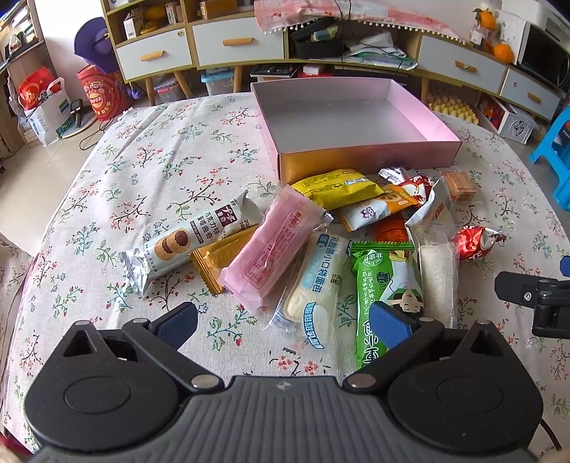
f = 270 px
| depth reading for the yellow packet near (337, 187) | 0.236 m |
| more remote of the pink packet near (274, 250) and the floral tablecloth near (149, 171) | the floral tablecloth |
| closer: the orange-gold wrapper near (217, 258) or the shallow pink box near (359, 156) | the orange-gold wrapper |
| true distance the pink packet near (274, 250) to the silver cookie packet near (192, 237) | 0.076 m |
